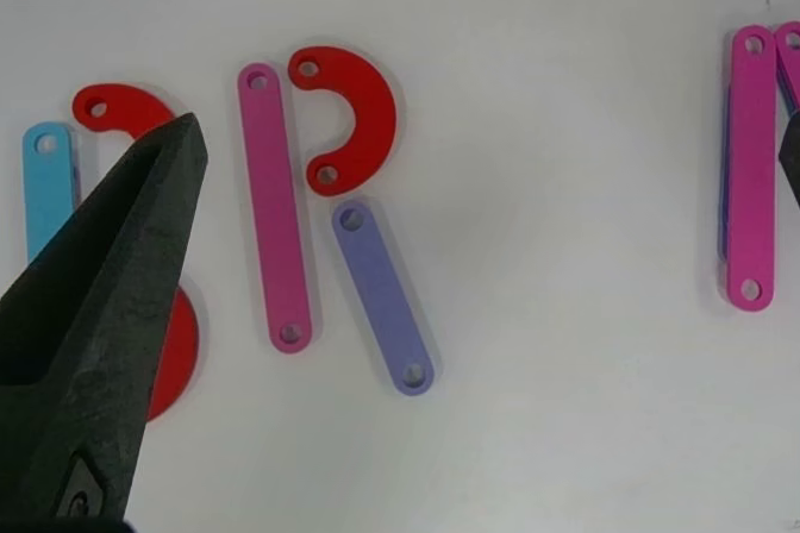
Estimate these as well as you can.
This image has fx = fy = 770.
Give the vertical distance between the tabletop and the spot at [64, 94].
~0.000 m.

